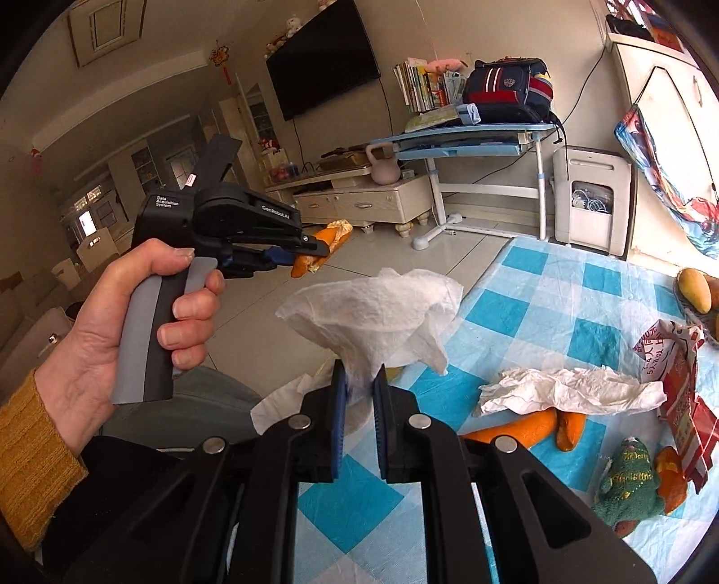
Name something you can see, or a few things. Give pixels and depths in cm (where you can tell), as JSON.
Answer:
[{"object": "orange peel", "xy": [325, 234]}, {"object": "crumpled white tissue", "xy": [378, 315], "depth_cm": 11.2}, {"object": "green knitted toy", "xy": [629, 481]}, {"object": "red wrapper", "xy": [683, 387]}, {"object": "checked table", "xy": [539, 297], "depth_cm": 25.7}]

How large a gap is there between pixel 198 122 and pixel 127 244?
2.664 m

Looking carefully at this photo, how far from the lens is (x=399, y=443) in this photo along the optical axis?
70 millimetres

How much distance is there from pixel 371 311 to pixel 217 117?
480.8cm

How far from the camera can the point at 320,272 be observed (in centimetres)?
149.4

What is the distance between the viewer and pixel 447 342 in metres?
0.249

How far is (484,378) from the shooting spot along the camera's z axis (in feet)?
0.675

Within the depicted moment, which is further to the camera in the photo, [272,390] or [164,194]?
[272,390]

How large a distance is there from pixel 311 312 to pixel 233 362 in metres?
1.076

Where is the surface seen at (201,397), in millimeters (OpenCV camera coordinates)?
(-286, 173, 419)

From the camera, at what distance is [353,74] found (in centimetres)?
136.4

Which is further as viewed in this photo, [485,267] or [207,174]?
[485,267]

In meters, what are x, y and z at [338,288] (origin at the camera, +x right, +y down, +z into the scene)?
(-0.009, -0.006, 0.121)

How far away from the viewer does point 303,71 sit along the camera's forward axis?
1583 millimetres

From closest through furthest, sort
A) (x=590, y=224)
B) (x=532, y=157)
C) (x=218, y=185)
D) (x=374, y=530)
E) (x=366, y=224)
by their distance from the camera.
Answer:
1. (x=374, y=530)
2. (x=218, y=185)
3. (x=590, y=224)
4. (x=532, y=157)
5. (x=366, y=224)

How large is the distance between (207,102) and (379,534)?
16.754 feet

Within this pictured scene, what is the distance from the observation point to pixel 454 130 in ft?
2.623

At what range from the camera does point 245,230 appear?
18.6 centimetres
